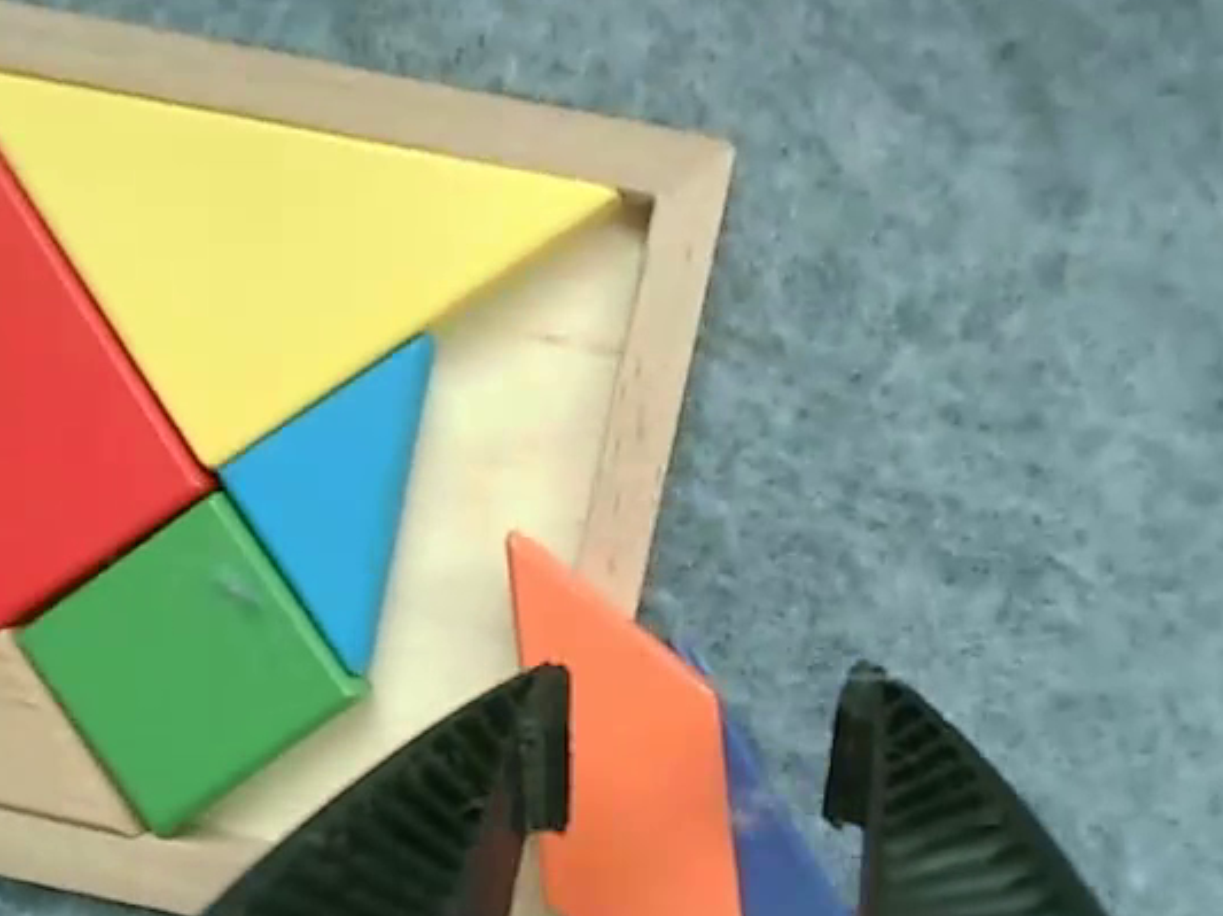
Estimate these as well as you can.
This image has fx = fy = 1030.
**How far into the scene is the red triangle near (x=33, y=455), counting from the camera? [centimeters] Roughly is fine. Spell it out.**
Fifteen centimetres.

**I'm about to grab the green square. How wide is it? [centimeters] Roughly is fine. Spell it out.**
Four centimetres.

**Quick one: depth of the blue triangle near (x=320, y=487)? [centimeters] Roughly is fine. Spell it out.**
Fourteen centimetres.

